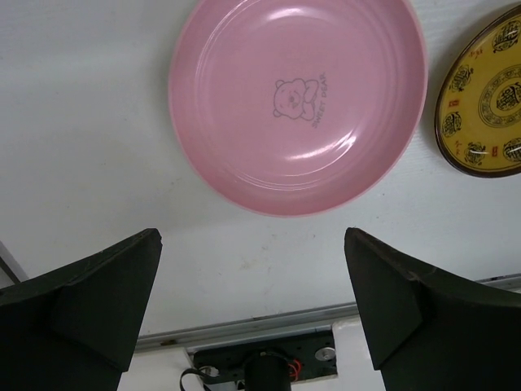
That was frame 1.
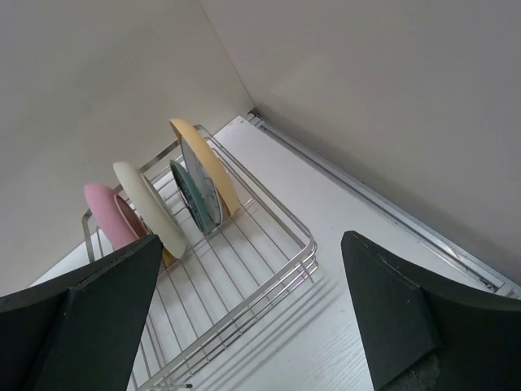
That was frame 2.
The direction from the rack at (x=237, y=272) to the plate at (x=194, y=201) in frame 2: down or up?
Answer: up
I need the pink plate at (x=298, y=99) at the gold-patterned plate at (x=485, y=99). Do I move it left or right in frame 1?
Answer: right
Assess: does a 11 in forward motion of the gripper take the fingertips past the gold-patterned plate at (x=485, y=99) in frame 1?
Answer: yep
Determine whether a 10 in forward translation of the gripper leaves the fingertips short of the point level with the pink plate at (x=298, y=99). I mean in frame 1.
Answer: nope
